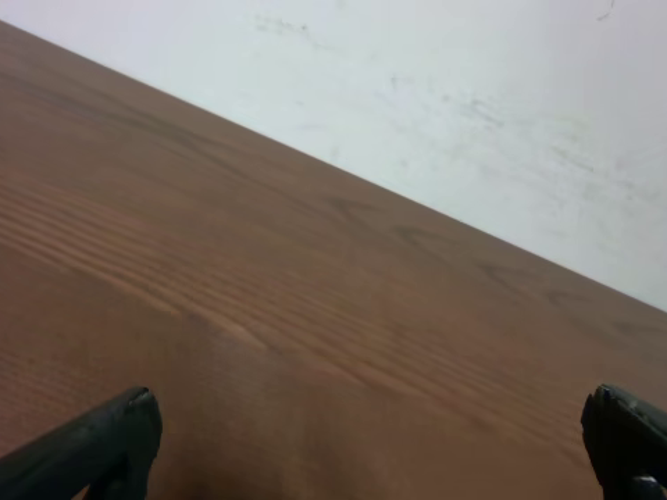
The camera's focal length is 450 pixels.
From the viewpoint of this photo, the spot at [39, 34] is 59.1 centimeters away.
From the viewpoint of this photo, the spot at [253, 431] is 27.1 centimeters away.
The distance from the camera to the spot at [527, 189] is 57.1 centimeters.
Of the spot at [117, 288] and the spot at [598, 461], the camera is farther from the spot at [117, 288].
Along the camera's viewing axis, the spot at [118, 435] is 8.4 centimeters out.
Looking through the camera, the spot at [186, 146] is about 51.8 centimeters away.
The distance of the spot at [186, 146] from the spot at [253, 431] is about 35.2 centimeters.
